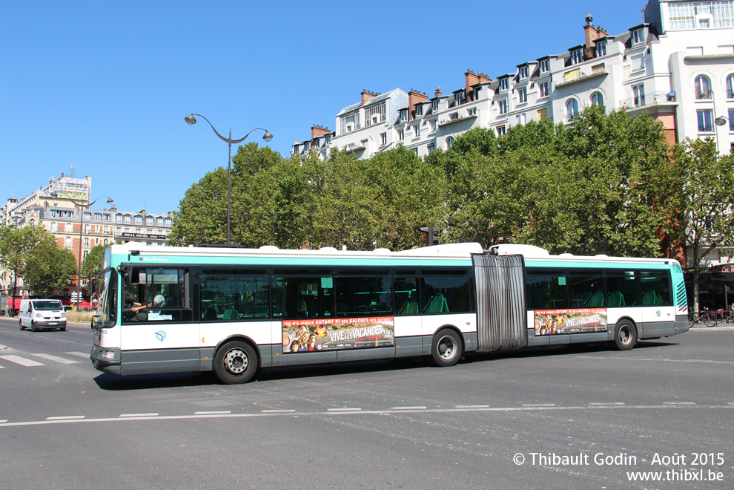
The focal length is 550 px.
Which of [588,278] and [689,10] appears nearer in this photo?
[588,278]

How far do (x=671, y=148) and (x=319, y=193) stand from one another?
74.9ft

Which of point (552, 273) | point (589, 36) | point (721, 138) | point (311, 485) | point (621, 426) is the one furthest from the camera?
point (589, 36)

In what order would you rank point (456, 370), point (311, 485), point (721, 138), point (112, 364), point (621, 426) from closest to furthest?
point (311, 485), point (621, 426), point (112, 364), point (456, 370), point (721, 138)

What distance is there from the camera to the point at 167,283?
10.9 metres

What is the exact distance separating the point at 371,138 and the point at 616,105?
32.4 metres

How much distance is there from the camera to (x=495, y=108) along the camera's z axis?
57.1 meters

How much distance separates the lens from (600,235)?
105ft

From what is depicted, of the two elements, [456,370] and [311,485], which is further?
[456,370]

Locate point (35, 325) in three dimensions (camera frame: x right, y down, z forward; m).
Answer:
(-20.20, 4.91, 33.53)

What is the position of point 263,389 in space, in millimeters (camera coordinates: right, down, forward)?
(-1971, 2748, 10469)

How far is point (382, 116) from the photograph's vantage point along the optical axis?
70812 millimetres

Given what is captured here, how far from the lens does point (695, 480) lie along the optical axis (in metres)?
4.91

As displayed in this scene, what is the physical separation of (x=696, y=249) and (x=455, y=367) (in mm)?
25341

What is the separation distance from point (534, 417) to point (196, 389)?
6.37m

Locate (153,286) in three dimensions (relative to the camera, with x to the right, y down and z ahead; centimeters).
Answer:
(-420, 82, 1079)

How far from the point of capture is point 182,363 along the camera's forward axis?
10.7 m

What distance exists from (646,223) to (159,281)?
2892cm

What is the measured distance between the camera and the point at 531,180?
30484 mm

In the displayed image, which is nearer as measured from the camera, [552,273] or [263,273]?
[263,273]

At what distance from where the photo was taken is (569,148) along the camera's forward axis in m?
37.0

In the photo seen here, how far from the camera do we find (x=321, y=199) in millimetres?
34094

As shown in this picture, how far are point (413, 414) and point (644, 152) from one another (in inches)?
1343
